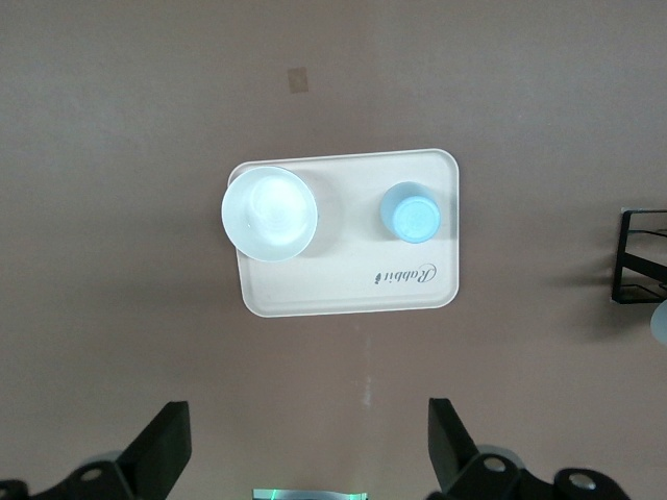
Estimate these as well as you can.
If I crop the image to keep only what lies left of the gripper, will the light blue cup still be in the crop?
no
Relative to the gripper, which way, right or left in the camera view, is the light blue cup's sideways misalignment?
right
